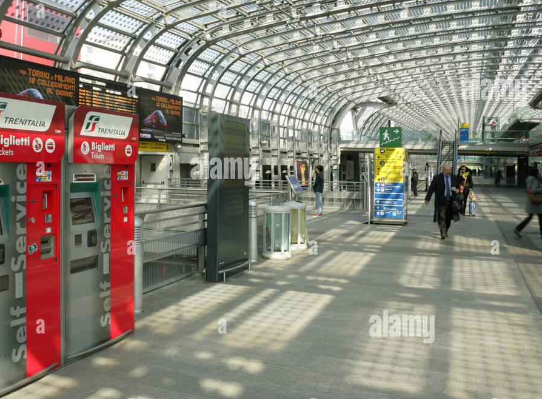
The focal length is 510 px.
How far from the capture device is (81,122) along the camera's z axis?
4.48m

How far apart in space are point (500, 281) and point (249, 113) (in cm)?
2812

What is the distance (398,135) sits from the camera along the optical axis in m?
17.4

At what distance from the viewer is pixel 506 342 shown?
17.9ft

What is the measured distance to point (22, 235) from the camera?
12.7 ft

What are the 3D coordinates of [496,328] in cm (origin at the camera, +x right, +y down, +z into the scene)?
(251, 144, 597)

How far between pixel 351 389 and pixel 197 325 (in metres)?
2.16

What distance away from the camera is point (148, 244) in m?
7.01

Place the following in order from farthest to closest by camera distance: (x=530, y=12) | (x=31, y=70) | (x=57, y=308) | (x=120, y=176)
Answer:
(x=530, y=12) → (x=31, y=70) → (x=120, y=176) → (x=57, y=308)

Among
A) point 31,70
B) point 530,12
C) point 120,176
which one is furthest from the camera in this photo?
point 530,12

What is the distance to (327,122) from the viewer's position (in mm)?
52398

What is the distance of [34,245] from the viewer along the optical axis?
4.00 metres

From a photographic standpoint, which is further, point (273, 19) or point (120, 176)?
point (273, 19)

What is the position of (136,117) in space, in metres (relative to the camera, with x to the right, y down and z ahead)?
(-1.44, -0.87, 5.32)

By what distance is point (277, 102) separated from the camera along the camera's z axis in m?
39.6

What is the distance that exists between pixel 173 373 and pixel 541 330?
4.13 m

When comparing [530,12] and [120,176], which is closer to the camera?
[120,176]

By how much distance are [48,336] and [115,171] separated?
1717 millimetres

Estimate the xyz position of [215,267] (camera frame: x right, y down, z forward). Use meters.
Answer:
(-0.88, 1.06, 7.97)

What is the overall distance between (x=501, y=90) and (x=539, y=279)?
151 ft

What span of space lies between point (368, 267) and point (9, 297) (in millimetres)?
6935

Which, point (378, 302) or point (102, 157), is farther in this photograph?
point (378, 302)

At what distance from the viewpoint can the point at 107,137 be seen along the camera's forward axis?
4810mm
